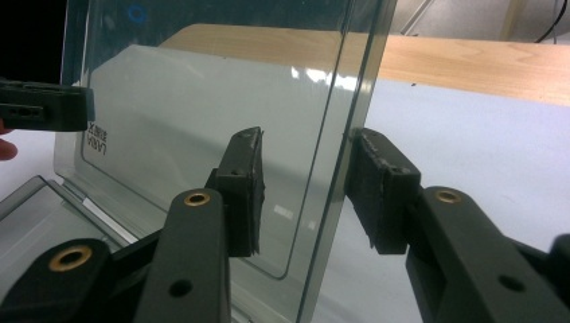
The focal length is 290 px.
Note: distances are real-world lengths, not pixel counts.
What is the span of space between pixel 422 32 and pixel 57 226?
68.96 inches

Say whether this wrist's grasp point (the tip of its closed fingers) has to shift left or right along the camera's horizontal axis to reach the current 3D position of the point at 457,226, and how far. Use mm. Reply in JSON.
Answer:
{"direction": "right", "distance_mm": 29}

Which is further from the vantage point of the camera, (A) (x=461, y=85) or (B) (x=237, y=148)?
(A) (x=461, y=85)

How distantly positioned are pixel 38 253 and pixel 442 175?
22.4 cm

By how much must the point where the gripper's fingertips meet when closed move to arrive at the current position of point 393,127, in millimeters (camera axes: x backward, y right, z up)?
(-81, 63, 29)

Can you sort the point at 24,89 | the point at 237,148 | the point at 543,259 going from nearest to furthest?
the point at 543,259, the point at 237,148, the point at 24,89

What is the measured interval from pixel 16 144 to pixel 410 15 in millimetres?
1843

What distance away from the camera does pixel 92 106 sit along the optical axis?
19.7cm

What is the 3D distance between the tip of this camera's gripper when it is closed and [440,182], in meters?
0.09

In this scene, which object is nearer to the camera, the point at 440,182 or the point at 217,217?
the point at 217,217

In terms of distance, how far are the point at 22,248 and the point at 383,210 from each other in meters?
0.18

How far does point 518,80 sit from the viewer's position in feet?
0.72

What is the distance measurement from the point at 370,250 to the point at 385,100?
0.379 feet

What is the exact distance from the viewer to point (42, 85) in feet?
0.60

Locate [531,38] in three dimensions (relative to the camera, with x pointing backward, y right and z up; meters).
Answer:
(-1.210, 1.030, 0.512)

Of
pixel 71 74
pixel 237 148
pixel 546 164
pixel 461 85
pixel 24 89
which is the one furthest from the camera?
pixel 461 85

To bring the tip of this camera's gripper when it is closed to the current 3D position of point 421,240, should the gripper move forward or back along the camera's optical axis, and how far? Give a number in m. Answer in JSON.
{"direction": "back", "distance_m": 0.041}

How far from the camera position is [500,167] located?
154mm

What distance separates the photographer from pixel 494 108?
18.2 centimetres

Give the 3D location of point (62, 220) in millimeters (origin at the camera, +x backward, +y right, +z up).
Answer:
(-164, -126, -33)

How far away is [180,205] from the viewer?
0.07 metres

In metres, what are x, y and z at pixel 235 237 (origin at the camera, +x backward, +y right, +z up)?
(-0.080, -0.013, -0.021)

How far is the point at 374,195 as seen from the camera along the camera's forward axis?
8.2 centimetres

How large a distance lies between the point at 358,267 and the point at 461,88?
17.6cm

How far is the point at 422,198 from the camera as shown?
7.3 centimetres

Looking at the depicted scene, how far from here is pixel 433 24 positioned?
5.058ft
